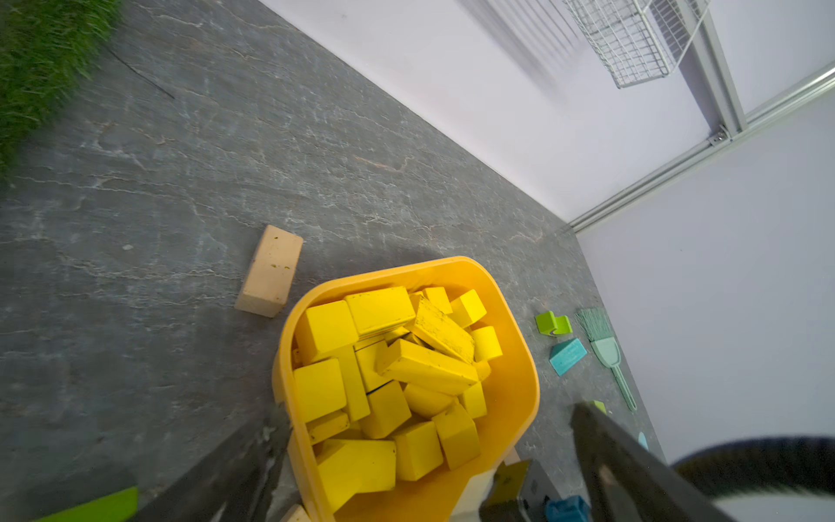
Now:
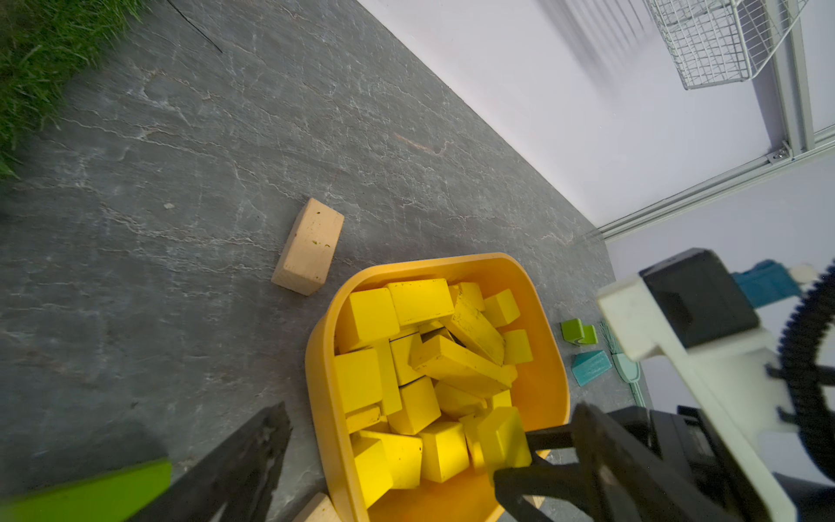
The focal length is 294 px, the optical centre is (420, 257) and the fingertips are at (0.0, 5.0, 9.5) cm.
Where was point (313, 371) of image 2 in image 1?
[278, 388]
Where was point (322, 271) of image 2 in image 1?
[282, 292]
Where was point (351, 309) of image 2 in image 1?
[308, 323]
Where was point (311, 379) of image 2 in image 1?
[277, 395]
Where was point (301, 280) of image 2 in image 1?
[262, 303]
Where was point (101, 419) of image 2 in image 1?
[67, 457]
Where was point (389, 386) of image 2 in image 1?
[356, 394]
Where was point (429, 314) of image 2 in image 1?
[389, 320]
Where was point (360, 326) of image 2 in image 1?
[318, 339]
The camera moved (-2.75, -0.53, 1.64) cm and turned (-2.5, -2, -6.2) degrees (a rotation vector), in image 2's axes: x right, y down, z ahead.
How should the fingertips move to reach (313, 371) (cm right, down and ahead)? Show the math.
In image 1: (278, 388)
Lens distortion: small
With the camera's turn undone = (278, 388) rotated by (2.5, 2, 6.2) degrees = (281, 356)
Shift in x = 281 - 313 = -32 px
Pixels from centre = 281 - 420 = -139 px
Depth = (focal length * move right - pixels from centre * move ahead) / shift = (294 * (-2.75) - (-139) * 1.64) / (-32) = (-808.5 - (-227.96)) / (-32) = -580.54 / (-32) = 18.1 cm
Right of the camera ≈ -6.6 cm
Down from the camera ≈ 6.6 cm
From the fingertips = (right, down, depth) - fingertips = (-6.6, 6.6, 18.1) - (0.0, 5.0, 9.5) = (-6.6, 1.6, 8.6) cm
If I closed now, would that point be between the fingertips? no
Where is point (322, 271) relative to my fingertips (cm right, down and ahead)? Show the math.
In image 1: (282, 292)
Lens distortion: small
With the camera's turn undone = (282, 292) rotated by (2.5, 2, 6.2) degrees = (293, 264)
Shift in x = 293 - 322 = -29 px
Pixels from centre = 293 - 420 = -127 px
Depth = (focal length * move right - pixels from centre * move ahead) / shift = (294 * (-2.75) - (-127) * 1.64) / (-29) = (-808.5 - (-208.28)) / (-29) = -600.22 / (-29) = 20.7 cm
Right of the camera = (x - centre x) * depth / focal length = (322 - 420) * 20.7 / 294 = -6.9 cm
Down from the camera = (y - centre y) * depth / focal length = (271 - 257) * 20.7 / 294 = 1.0 cm
From the fingertips = (right, down, depth) - fingertips = (-6.9, 1.0, 20.7) - (0.0, 5.0, 9.5) = (-6.9, -4.0, 11.2) cm
If I closed now, would that point be between the fingertips? no
